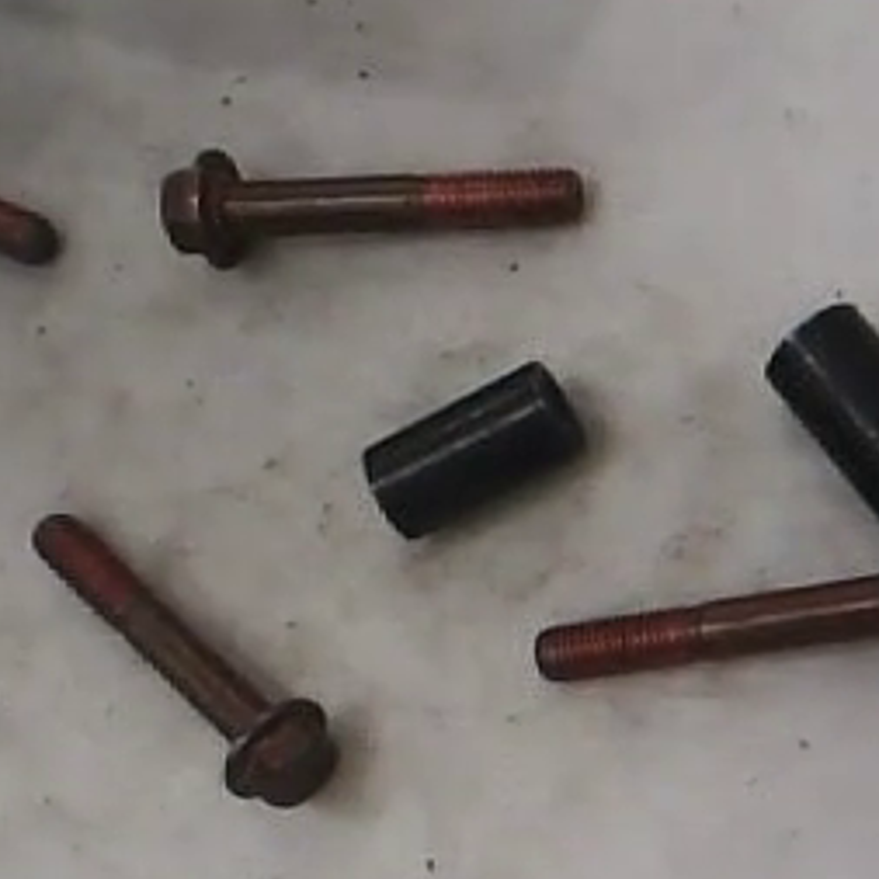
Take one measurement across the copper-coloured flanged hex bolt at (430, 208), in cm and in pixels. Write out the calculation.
Physical size: about 7.6 cm
Opposite edges: (161, 208), (585, 208)
Apparent size = 585 - 161 = 424 px
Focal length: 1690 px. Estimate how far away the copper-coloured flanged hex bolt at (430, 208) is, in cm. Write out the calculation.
Distance from the camera = focal length * physical size / apparent size = 1690 * 7.6 / 424 = 30.3 cm
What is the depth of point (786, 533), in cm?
27.8
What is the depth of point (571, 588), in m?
0.288
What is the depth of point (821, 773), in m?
0.271
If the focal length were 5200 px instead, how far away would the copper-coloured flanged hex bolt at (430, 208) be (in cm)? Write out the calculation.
Distance from the camera = focal length * physical size / apparent size = 5200 * 7.6 / 424 = 93.2 cm
